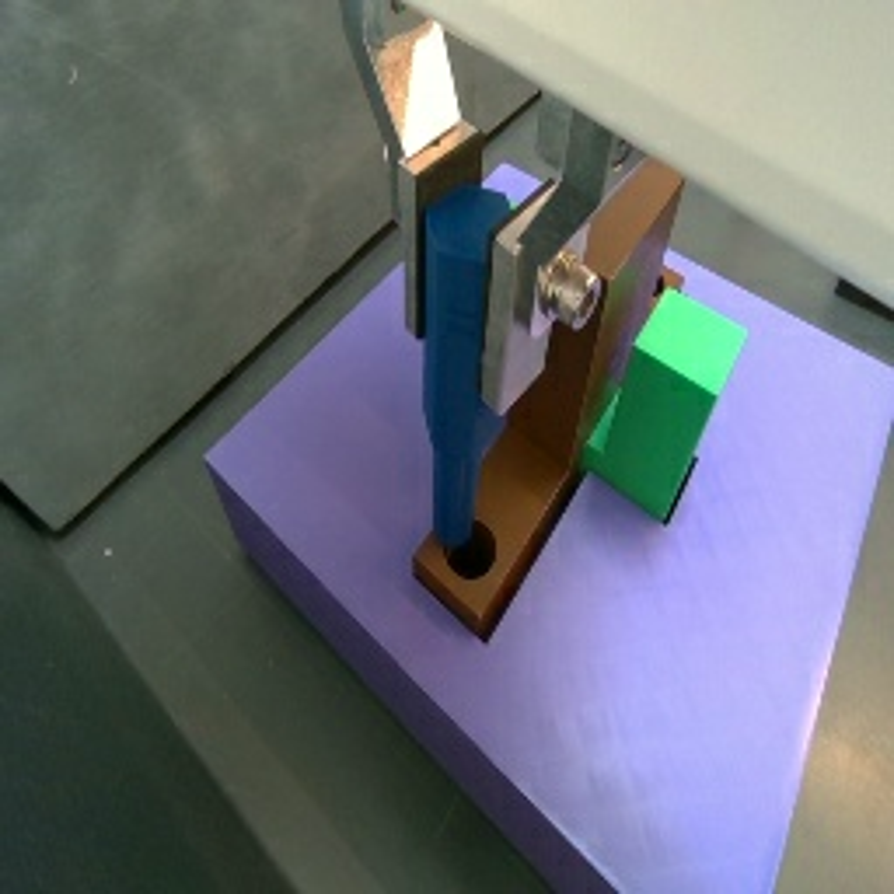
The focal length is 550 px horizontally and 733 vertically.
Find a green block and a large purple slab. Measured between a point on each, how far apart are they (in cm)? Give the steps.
Green block: at (647, 438), depth: about 20.1 cm
Large purple slab: at (640, 714), depth: about 18.1 cm
Gap in the image plane: about 7.0 cm
Depth gap = 20.1 - 18.1 = 2.0 cm
Total distance = sqrt(gap in the image plane^2 + depth gap^2) = sqrt(7.0^2 + 2.0^2) = 7.3 cm
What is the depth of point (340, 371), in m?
0.258
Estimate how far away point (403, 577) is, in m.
0.206
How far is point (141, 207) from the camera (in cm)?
30.1
